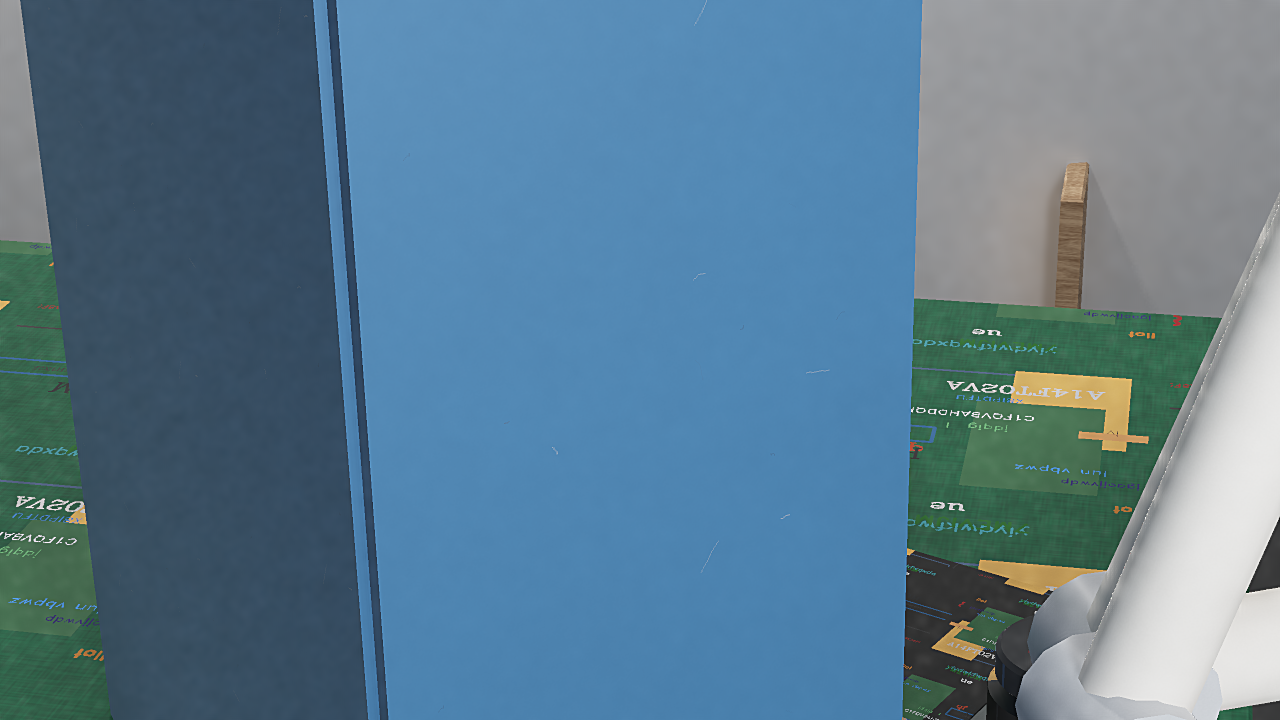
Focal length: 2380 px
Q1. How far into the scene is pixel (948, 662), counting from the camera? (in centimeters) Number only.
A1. 112.9

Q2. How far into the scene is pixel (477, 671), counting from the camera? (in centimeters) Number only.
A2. 68.2

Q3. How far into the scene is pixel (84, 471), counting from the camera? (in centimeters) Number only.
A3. 107.6

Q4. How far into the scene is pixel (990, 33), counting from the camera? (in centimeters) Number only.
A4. 347.8

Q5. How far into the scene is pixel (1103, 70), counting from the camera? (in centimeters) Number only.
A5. 352.8

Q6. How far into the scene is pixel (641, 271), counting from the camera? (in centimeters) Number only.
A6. 65.7

